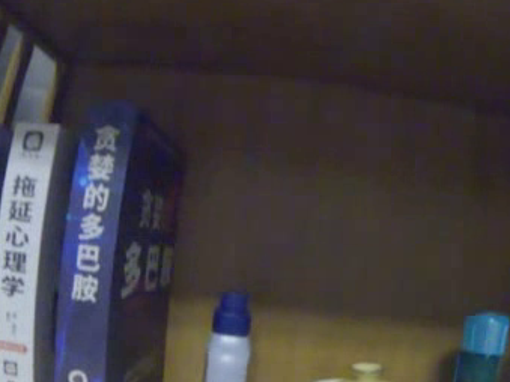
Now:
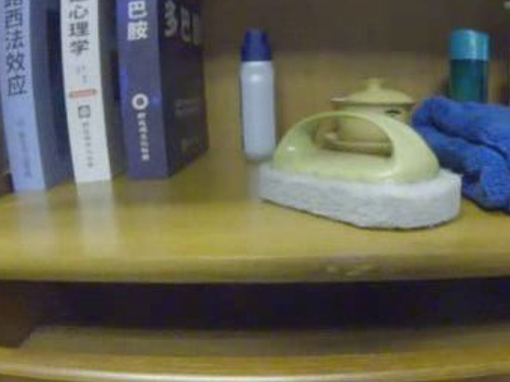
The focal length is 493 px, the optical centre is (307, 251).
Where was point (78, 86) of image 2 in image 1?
[7, 336]
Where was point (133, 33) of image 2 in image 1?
[79, 291]
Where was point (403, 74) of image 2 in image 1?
[401, 347]
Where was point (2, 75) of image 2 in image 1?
out of view
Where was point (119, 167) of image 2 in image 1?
out of view
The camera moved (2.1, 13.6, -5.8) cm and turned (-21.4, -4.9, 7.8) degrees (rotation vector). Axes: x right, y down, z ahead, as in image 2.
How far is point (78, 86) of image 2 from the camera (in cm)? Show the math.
In image 1: (7, 336)
Lens distortion: too large to triangulate
Depth by eye ≈ 35.8 cm
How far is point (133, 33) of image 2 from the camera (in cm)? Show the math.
In image 1: (79, 291)
Lens distortion: too large to triangulate
Depth by eye ≈ 34.1 cm
